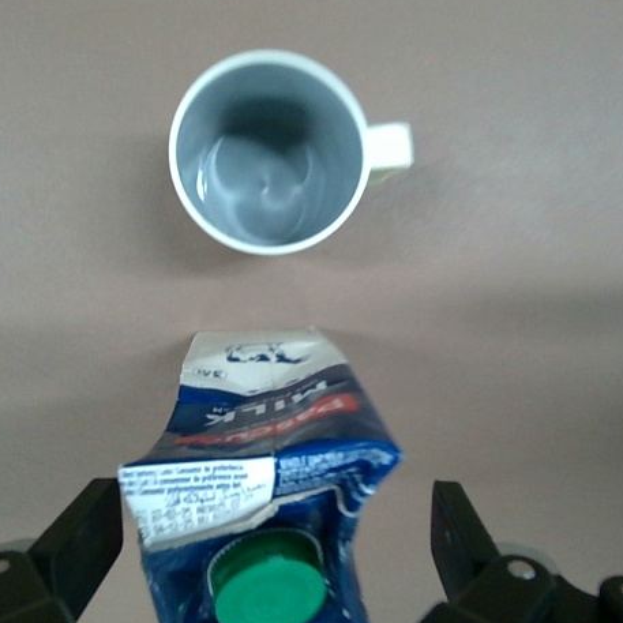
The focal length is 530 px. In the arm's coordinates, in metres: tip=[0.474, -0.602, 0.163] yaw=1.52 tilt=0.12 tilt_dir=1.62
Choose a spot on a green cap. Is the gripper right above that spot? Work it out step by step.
Green cap: at (267, 585)
Where the gripper would land: (276, 515)
Offset right in the picture: about -0.004 m
Offset up in the picture: about -0.003 m
Picture right, in the arm's axes = (cos(yaw), sin(yaw)) = (cos(1.52), sin(1.52)) = (0.051, 0.999)
Picture up, in the arm's axes = (-sin(yaw), cos(yaw)) = (-0.999, 0.051)
Move = offset right * picture right + offset up * picture up = -0.004 * (0.051, 0.999) + (-0.003) * (-0.999, 0.051) = (0.003, -0.004) m
New position = tip + move = (0.474, -0.602) + (0.003, -0.004) = (0.477, -0.606) m
Distance to move = sqrt(0.003^2 + (-0.004)^2) = 0.005 m
Lined up (within 0.02 m)? 0.005 < 0.02, so yes
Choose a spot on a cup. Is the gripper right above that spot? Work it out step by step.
Cup: at (276, 153)
Where the gripper would land: (276, 515)
Offset right in the picture: about 0.012 m
Offset up in the picture: about 0.144 m
Picture right, in the arm's axes = (cos(yaw), sin(yaw)) = (cos(1.52), sin(1.52)) = (0.051, 0.999)
Picture up, in the arm's axes = (-sin(yaw), cos(yaw)) = (-0.999, 0.051)
Move = offset right * picture right + offset up * picture up = 0.012 * (0.051, 0.999) + 0.144 * (-0.999, 0.051) = (-0.143, 0.019) m
New position = tip + move = (0.474, -0.602) + (-0.143, 0.019) = (0.331, -0.583) m
Distance to move = sqrt((-0.143)^2 + 0.019^2) = 0.144 m
Lined up (within 0.02 m)? 0.144 >= 0.02, so no
